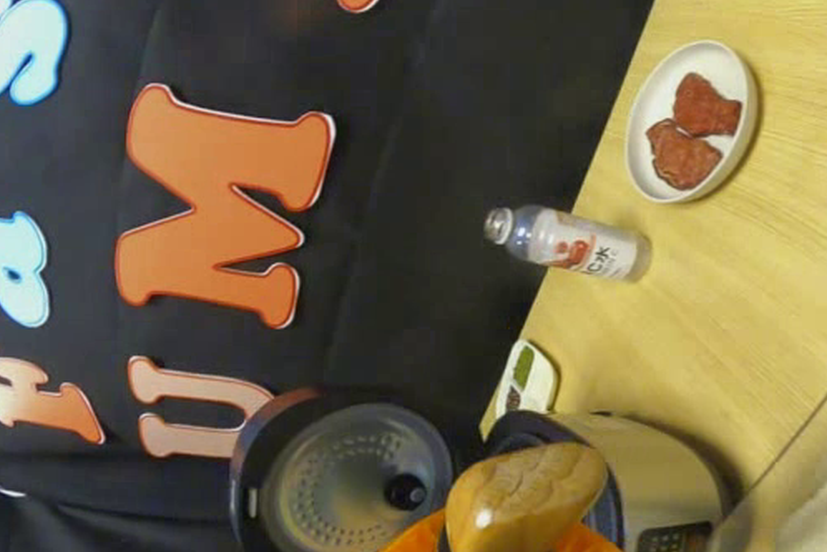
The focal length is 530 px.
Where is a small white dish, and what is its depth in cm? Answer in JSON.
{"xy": [701, 57], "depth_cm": 54.6}
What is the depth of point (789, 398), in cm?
38.9
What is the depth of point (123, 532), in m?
0.89
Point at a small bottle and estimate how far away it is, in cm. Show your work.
Pixel: (545, 235)
Endpoints: (485, 222), (649, 259)
Size in the image = sqrt((649 - 485)^2 + (259 - 222)^2) = 168 px
Physical size: about 20.0 cm
Distance = focal length * physical size / size in the image = 530 * 20.0 / 168 = 63.1 cm
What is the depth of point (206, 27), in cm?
57.3
